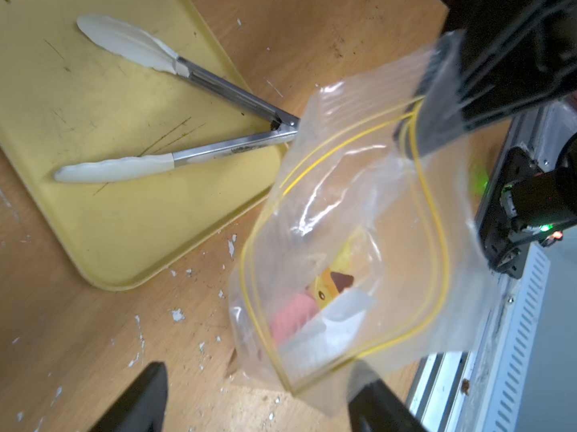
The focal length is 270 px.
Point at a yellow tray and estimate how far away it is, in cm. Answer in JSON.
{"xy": [25, 104], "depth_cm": 23.2}
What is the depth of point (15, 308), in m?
0.199
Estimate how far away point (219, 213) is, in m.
0.261
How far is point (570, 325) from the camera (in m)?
0.363
